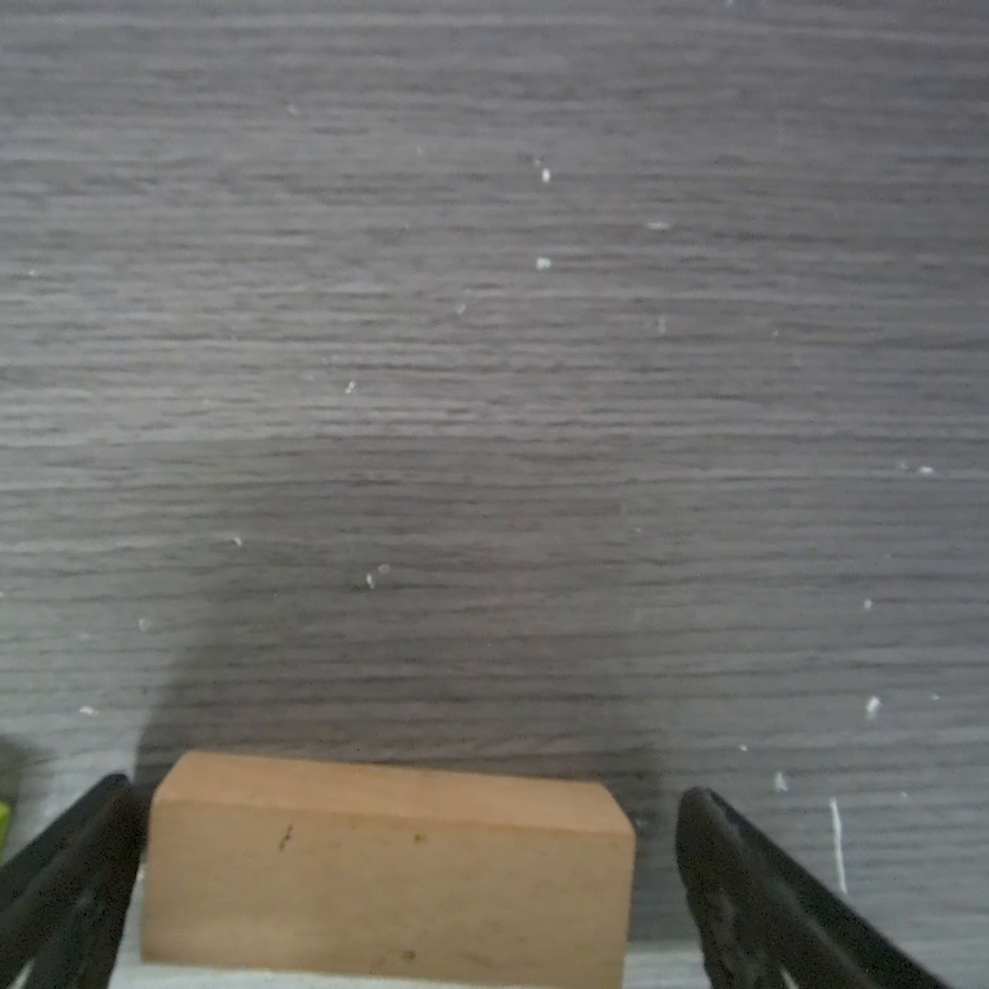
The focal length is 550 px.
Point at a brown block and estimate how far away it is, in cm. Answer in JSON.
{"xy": [313, 867], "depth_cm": 8.4}
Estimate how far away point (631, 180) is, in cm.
9.8
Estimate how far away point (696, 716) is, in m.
0.100
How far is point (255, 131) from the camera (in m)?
0.095
